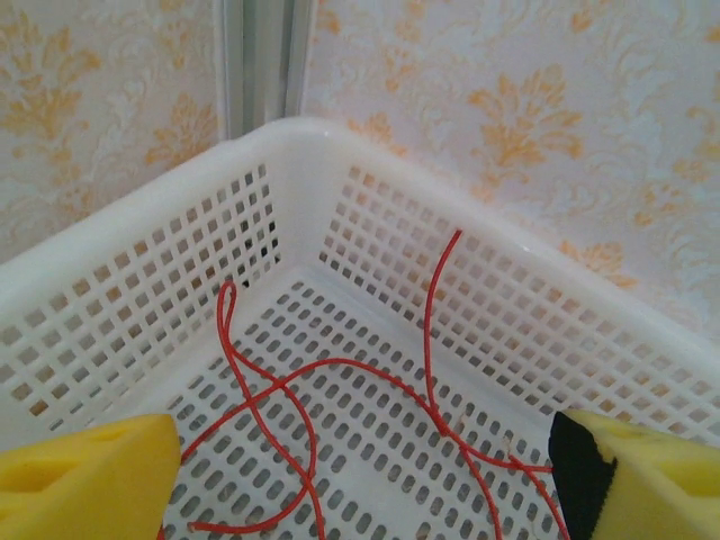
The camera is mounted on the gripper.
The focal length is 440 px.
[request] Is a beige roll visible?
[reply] No
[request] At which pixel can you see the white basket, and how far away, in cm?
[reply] x=338, y=145, 26.8 centimeters
